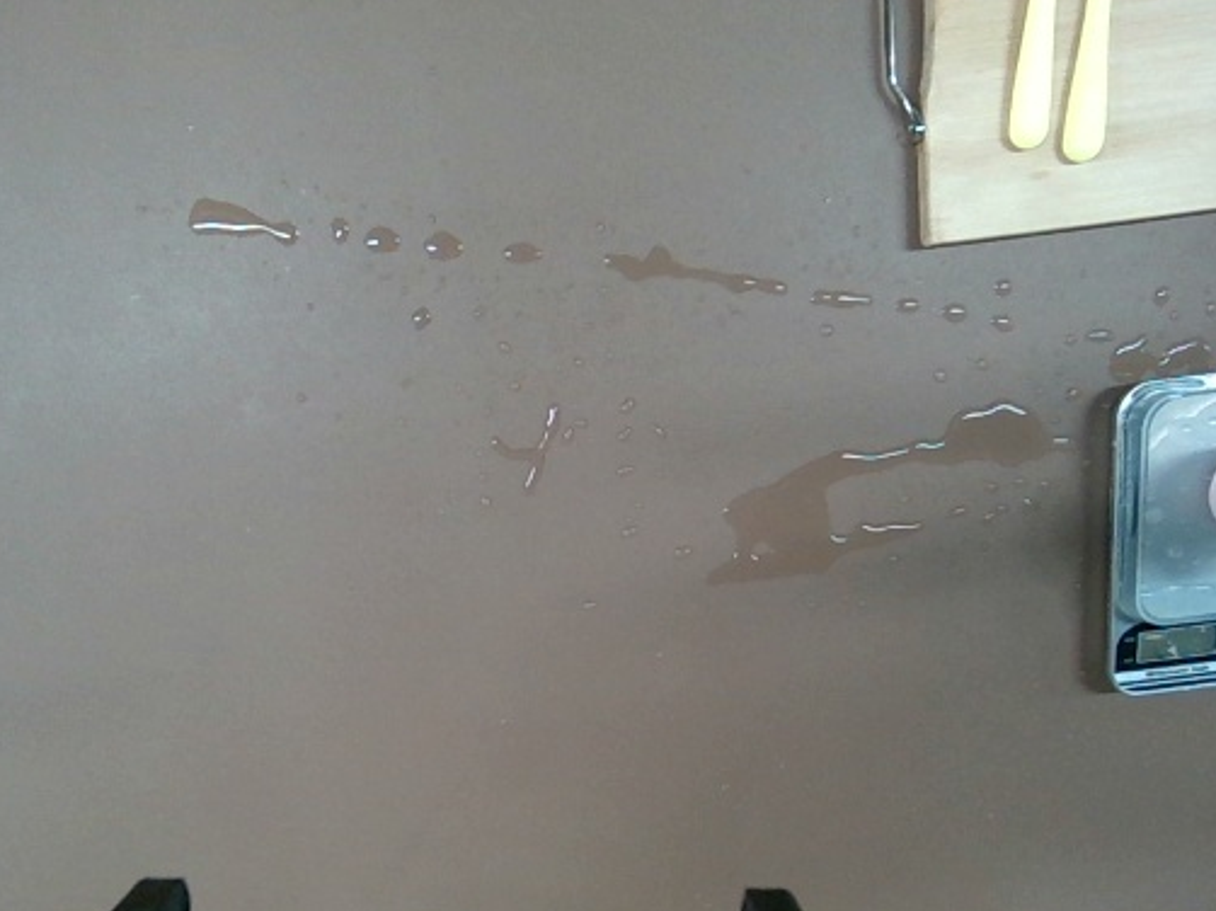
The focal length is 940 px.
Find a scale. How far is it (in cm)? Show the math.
Pixel: (1200, 592)
Opposite edges: (1200, 376), (1200, 686)
Span in pixels = 686 - 376 = 310 px
Actual span ≈ 20.1 cm
Depth = focal length × actual span / span in pixels = 940 × 20.1 / 310 = 60.9 cm
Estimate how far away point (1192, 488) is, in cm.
55.9
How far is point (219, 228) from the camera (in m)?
0.554
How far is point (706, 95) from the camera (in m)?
0.538
